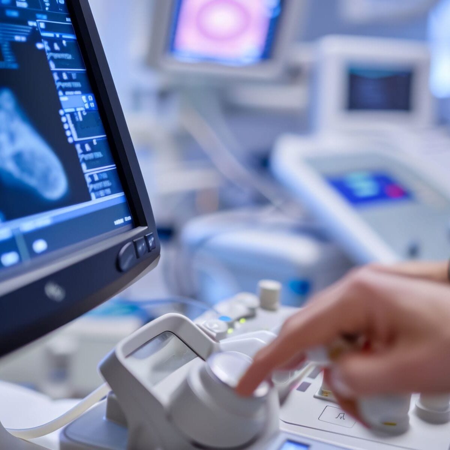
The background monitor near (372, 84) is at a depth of 90.7 inches.
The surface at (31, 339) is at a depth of 38.6 inches.
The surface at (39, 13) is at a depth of 41.2 inches.
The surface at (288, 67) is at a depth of 92.1 inches.
